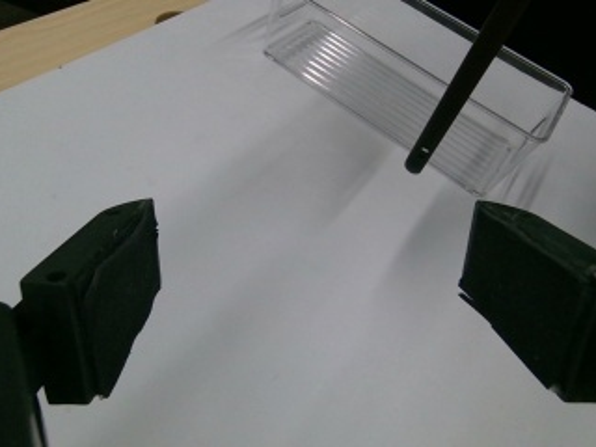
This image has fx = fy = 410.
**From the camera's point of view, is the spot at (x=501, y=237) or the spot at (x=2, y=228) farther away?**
The spot at (x=2, y=228)

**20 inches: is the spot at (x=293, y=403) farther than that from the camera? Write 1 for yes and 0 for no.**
0

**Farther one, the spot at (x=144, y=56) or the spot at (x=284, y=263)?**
The spot at (x=144, y=56)

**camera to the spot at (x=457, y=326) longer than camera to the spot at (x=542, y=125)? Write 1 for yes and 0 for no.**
0

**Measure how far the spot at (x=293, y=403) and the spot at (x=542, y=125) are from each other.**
11.6 inches

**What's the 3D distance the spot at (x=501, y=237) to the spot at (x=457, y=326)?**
8.6 inches

